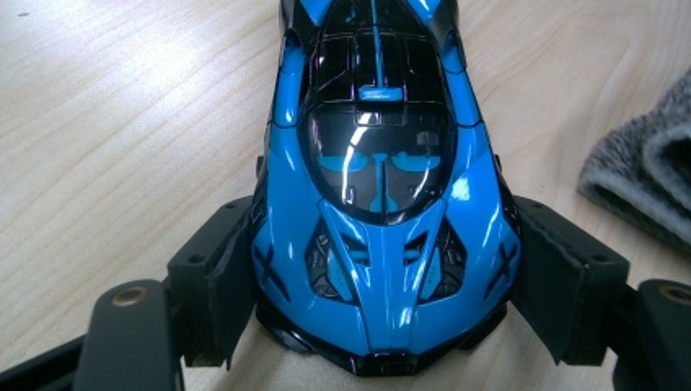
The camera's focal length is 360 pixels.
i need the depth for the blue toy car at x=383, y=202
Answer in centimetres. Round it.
8 cm

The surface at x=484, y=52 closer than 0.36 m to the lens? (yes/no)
Yes

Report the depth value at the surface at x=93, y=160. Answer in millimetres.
126 mm

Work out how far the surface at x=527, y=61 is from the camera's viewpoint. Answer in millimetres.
153 mm

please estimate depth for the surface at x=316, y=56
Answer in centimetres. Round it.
9 cm

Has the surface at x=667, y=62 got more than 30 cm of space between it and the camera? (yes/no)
No

